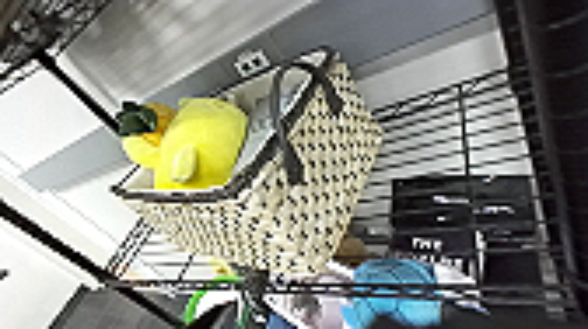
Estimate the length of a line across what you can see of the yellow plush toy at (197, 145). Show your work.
True span ≈ 19.8 cm
Opposite edges: (156, 182), (240, 108)
Apparent span = sqrt((240 - 156)^2 + (182 - 108)^2) = 112 px
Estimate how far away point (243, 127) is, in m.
0.538
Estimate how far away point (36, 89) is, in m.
0.979
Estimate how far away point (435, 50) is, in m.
0.510
